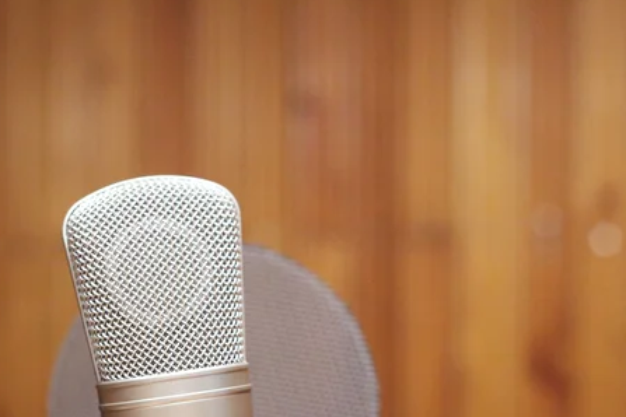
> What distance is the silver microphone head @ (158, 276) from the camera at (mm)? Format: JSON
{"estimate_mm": 561}
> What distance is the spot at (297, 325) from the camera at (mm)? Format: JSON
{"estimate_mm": 671}
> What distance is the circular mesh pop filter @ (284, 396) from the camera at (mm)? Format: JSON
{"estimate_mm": 677}
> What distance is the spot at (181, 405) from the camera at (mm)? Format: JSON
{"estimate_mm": 544}
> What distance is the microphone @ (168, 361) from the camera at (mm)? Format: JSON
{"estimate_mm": 554}
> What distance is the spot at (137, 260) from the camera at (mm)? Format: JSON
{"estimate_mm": 561}
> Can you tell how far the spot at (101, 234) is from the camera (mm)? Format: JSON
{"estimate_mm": 565}
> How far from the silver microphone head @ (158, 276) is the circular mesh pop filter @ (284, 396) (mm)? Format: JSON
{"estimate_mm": 132}
